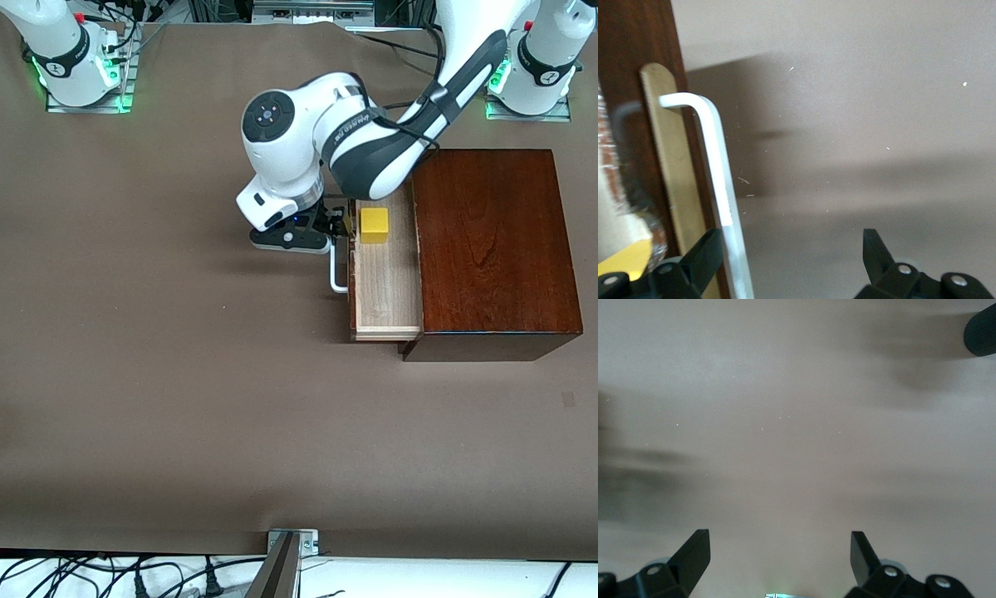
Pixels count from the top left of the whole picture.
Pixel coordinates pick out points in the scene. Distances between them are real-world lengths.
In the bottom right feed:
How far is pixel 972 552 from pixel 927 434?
13.61 inches

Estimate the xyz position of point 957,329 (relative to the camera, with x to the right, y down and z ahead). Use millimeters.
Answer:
(357, -270, 536)

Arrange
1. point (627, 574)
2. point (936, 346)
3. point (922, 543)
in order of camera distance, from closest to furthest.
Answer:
point (936, 346), point (922, 543), point (627, 574)

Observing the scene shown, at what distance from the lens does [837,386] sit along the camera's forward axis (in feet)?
1.887

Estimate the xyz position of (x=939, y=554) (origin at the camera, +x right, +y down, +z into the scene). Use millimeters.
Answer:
(378, 283, 641)

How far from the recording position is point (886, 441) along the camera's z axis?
0.593 meters

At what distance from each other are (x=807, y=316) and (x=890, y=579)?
0.575m

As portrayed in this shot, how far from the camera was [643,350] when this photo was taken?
586mm

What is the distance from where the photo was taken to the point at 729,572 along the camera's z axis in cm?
69.0

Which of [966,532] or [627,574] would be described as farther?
[627,574]

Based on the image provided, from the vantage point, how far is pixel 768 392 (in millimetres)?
588

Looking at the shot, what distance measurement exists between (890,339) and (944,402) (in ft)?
0.648

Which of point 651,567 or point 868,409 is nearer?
point 651,567

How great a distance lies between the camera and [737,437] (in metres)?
0.613

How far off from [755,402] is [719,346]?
6.14 inches

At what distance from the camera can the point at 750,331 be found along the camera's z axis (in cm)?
56.3

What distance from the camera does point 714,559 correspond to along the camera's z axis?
684 millimetres
